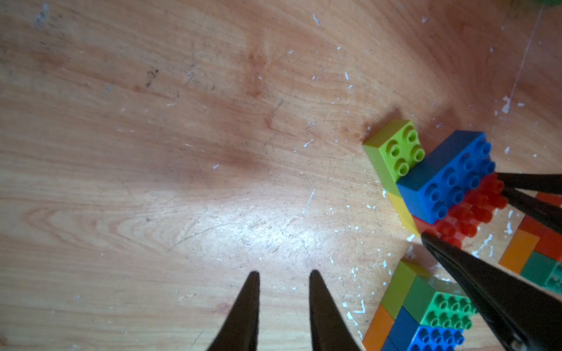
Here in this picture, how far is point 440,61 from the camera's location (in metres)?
0.160

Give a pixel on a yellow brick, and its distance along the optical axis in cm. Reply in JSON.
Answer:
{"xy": [401, 209], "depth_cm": 17.1}

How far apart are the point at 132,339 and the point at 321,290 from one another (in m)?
0.157

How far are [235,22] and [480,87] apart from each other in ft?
0.707

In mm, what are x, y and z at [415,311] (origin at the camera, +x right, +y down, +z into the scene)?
(116, 116, 173)

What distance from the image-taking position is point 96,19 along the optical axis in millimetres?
100

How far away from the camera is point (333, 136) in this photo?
15.0cm

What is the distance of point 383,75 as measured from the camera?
0.150m

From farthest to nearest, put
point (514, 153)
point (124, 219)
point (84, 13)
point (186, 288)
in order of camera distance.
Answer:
point (514, 153)
point (186, 288)
point (124, 219)
point (84, 13)

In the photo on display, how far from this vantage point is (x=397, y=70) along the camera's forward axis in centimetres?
15.2

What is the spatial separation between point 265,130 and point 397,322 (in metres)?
0.204

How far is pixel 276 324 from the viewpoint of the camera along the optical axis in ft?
0.575

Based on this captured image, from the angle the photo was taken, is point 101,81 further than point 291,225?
No

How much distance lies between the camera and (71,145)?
0.109 m

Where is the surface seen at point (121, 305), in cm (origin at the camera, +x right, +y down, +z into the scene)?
(-11.2, 8.8, 13.6)

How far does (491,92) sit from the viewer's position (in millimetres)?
182

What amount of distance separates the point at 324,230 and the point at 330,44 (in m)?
0.132

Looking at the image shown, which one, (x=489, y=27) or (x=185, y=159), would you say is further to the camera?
(x=489, y=27)
